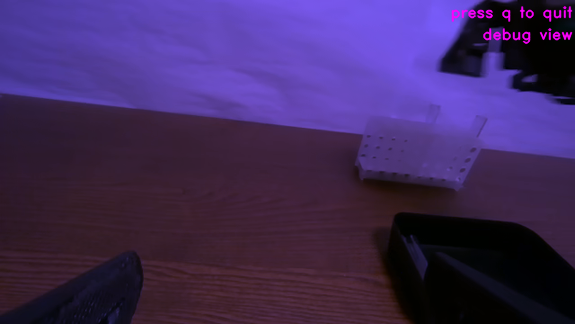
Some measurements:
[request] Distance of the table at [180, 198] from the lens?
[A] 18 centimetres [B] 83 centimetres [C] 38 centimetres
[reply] [C]
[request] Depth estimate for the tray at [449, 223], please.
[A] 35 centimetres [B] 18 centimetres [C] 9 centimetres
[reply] [A]
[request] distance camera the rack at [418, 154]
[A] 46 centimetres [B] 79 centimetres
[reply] [A]
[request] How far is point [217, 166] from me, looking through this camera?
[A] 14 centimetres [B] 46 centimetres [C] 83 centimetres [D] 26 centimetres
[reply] [B]
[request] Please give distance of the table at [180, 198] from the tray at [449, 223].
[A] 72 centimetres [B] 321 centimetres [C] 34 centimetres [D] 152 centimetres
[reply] [C]
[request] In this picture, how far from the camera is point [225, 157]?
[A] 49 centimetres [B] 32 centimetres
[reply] [A]
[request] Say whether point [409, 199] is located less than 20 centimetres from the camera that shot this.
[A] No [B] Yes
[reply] [A]
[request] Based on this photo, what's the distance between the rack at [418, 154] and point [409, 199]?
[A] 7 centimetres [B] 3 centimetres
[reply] [A]
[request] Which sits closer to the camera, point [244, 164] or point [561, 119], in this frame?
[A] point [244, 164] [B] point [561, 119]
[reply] [A]
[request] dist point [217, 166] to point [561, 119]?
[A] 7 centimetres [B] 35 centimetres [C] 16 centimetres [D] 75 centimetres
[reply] [D]
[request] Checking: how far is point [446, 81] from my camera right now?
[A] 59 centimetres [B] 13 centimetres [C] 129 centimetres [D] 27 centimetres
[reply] [A]
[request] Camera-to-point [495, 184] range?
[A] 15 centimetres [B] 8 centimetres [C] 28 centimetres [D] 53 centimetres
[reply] [D]
